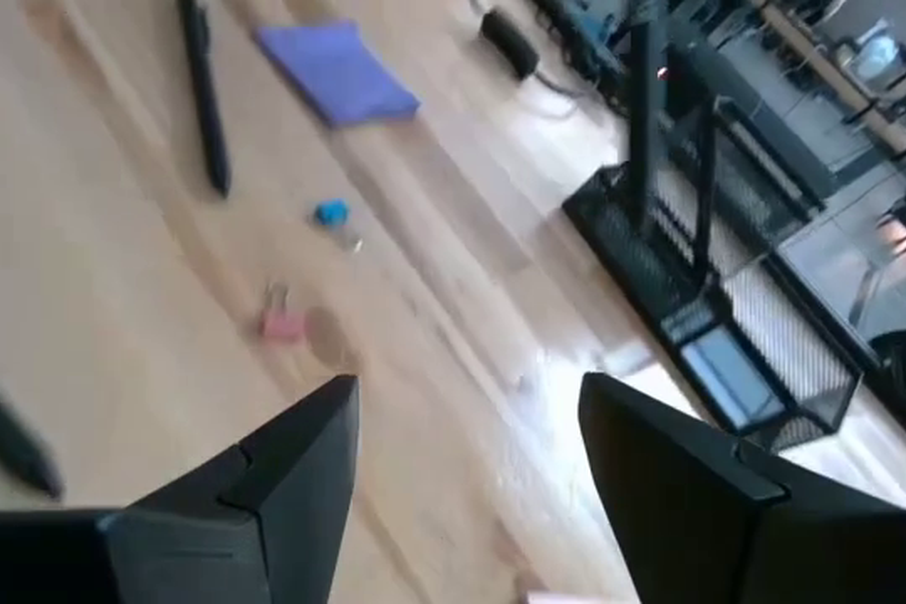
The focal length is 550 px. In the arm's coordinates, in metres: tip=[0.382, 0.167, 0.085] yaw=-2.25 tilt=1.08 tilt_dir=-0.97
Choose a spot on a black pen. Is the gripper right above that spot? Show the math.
Black pen: at (217, 165)
Going straight down, the gripper lands at: (316, 517)
Error right in the picture ≈ -0.064 m
Error up in the picture ≈ 0.133 m
Picture right, in the arm's axes = (cos(yaw), sin(yaw)) = (cos(-2.25), sin(-2.25)) = (-0.628, -0.778)
Picture up, in the arm's axes = (-sin(yaw), cos(yaw)) = (0.778, -0.628)
Move = error right × picture right + error up × picture up = -0.064 × (-0.628, -0.778) + 0.133 × (0.778, -0.628) = (0.144, -0.034) m
Goal = tip + move = (0.382, 0.167) + (0.144, -0.034) = (0.526, 0.133) m
Length of the move = √(0.144² + (-0.034)²) = 0.148 m
Lined up (within 0.02 m)? 0.148 ≥ 0.02, so no
